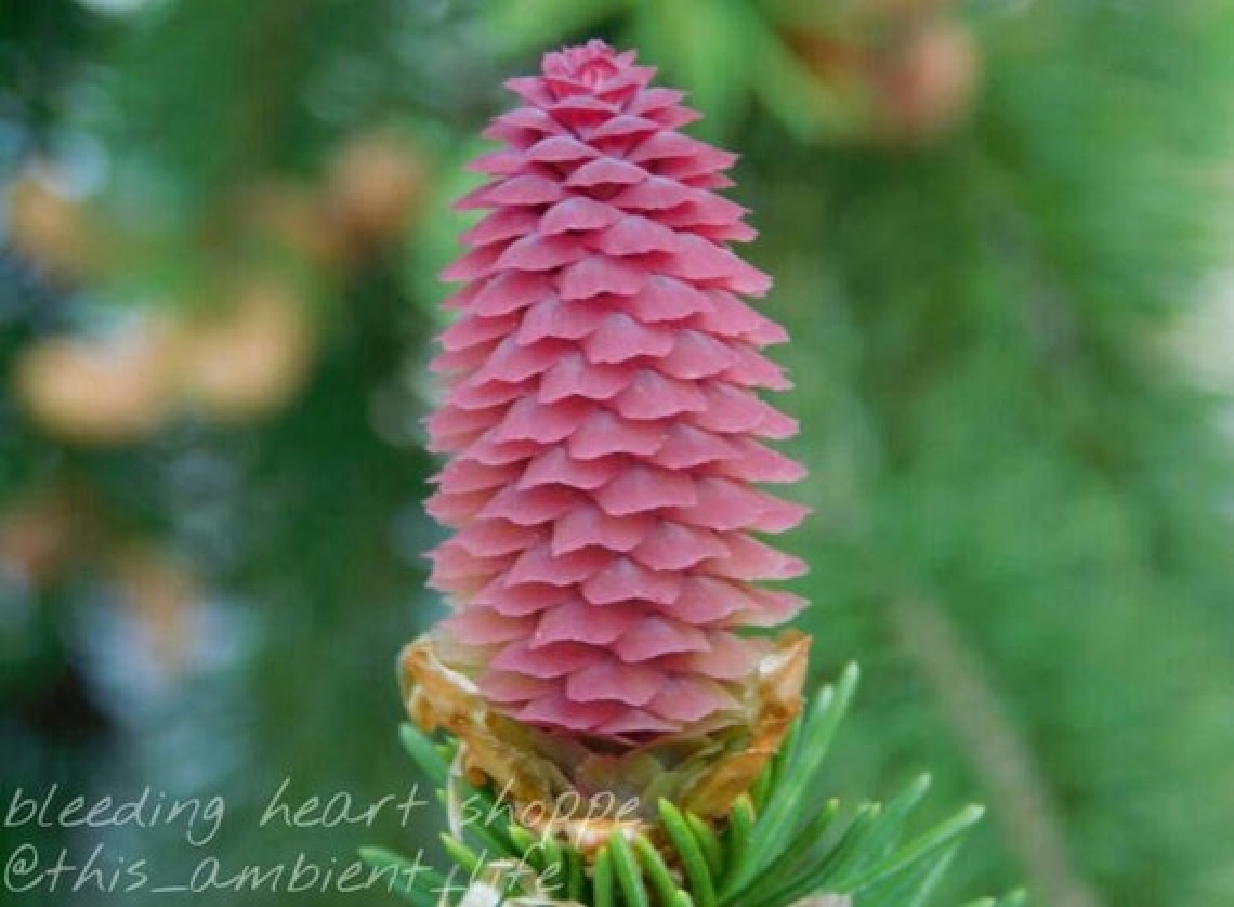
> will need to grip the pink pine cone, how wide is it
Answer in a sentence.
My estimate is 0.019 m.
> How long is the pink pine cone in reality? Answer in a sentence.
It's about 0.036 m long.
